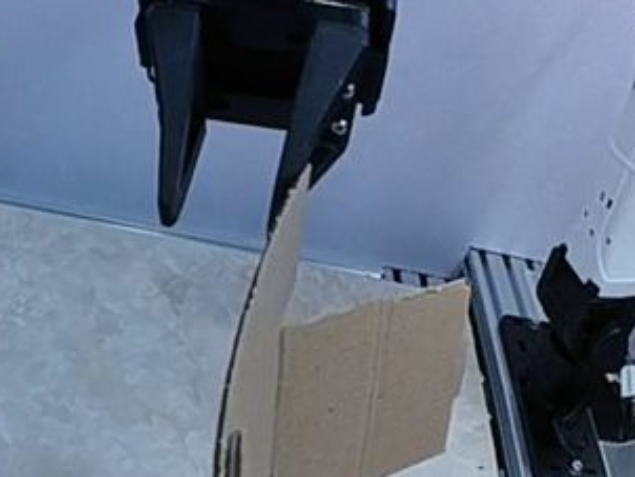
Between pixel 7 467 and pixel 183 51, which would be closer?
pixel 183 51

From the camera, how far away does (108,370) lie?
0.559 m

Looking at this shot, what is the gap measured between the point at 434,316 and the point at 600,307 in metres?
0.299

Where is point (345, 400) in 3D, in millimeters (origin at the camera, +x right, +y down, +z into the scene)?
(12, 63, 287)

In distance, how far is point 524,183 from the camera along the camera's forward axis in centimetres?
78.2

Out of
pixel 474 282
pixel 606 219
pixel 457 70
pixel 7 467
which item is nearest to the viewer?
pixel 7 467

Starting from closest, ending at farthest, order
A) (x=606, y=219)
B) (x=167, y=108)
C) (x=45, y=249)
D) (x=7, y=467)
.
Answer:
(x=167, y=108) → (x=7, y=467) → (x=606, y=219) → (x=45, y=249)

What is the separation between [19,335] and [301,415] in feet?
1.212

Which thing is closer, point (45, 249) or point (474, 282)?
point (45, 249)

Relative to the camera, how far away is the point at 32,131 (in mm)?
731

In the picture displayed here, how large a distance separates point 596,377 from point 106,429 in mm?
398

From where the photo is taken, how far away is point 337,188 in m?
0.782

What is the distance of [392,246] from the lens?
2.714 ft

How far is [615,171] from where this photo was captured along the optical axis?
1.678 feet

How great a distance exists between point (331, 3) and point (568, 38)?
0.501 meters

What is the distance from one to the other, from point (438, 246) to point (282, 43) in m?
0.584

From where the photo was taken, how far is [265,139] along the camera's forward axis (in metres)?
0.736

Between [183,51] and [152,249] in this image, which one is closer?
[183,51]

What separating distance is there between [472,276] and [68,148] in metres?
0.452

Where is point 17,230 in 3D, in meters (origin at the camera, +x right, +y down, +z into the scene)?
(-0.284, -0.009, 0.668)

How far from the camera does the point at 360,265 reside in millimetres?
823

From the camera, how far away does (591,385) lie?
1.975 feet

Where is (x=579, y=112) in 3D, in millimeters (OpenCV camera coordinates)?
(274, -129, 735)
